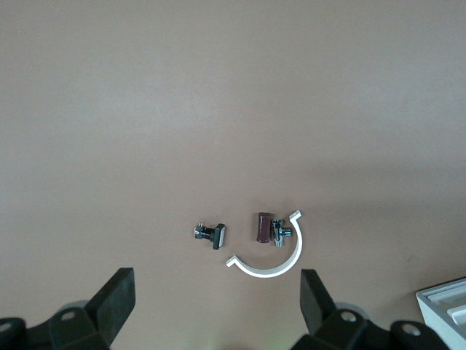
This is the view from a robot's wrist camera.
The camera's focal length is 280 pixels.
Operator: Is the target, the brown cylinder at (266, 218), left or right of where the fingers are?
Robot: right
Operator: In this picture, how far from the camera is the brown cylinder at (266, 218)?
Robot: 23.5 inches
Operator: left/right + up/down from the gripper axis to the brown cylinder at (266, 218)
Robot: 2.9 inches to the right, then 2.4 inches down
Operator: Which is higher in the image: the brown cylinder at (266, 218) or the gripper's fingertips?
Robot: the brown cylinder at (266, 218)
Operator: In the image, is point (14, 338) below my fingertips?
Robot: yes
